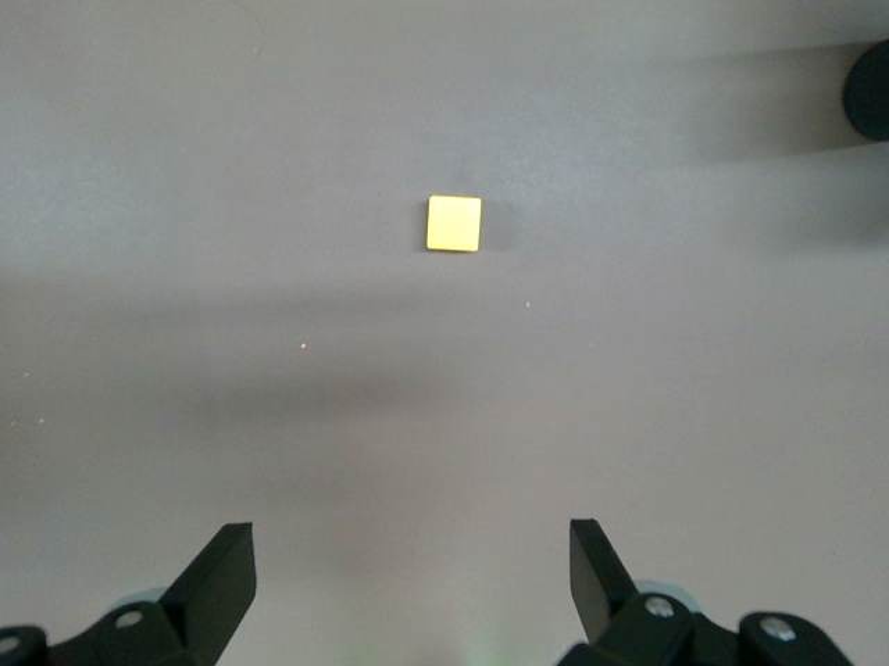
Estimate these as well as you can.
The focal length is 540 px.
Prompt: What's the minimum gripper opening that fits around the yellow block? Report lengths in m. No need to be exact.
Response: Approx. 0.05 m.

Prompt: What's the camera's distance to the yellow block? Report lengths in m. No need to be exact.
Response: Approx. 0.51 m.

